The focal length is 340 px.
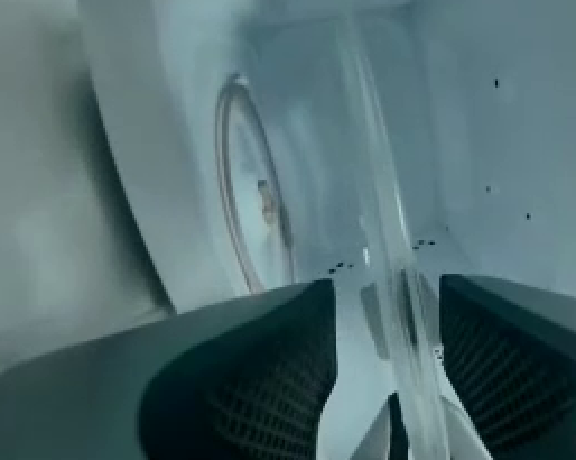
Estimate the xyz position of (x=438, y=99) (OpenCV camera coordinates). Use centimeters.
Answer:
(13.7, -11.6, 27.4)

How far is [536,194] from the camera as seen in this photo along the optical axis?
0.173m

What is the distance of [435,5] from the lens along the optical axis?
21.2 centimetres

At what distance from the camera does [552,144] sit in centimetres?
14.3

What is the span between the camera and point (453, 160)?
0.283 metres

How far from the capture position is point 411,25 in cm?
25.8

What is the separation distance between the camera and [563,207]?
152 millimetres

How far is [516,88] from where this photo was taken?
15.7cm

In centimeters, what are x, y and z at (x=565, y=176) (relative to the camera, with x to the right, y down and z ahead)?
(14.5, -2.0, 14.1)

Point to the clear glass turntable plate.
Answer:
[370, 158]

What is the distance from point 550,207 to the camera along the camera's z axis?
0.164 meters
